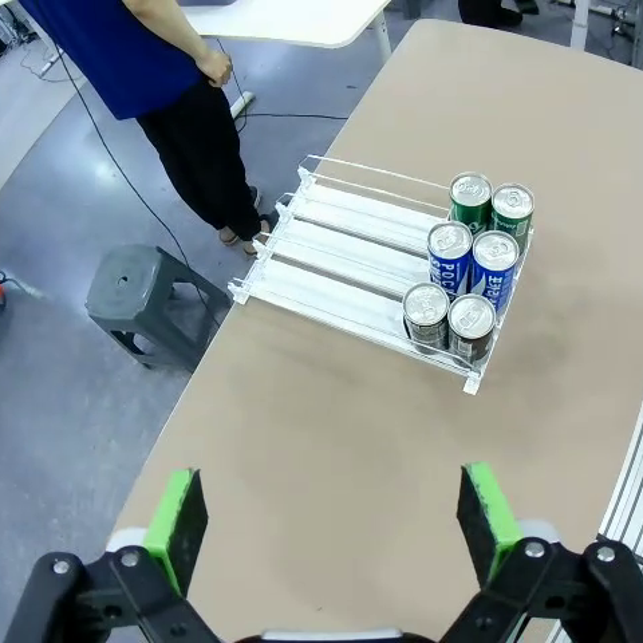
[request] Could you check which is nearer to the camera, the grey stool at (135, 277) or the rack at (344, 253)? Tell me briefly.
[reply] Pretty sure it's the rack.
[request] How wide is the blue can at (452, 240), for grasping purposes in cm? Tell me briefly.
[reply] Maybe 4.8 centimeters.
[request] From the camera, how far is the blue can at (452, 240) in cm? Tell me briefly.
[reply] It's roughly 52.2 centimeters from the lens.
